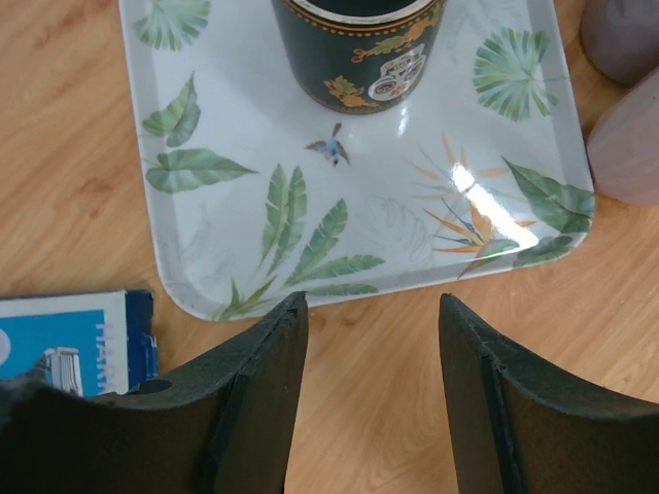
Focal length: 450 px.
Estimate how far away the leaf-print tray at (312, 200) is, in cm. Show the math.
Physical size ≈ 30.8 cm
Edge pixels: (142, 164), (574, 103)
Size in the image = √((574 − 142)² + (164 − 103)²) = 436 px
Depth = focal length × physical size / size in the image = 450 × 30.8 / 436 = 31.8 cm
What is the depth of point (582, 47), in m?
0.337
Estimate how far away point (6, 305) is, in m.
0.286
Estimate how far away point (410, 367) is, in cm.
31.8
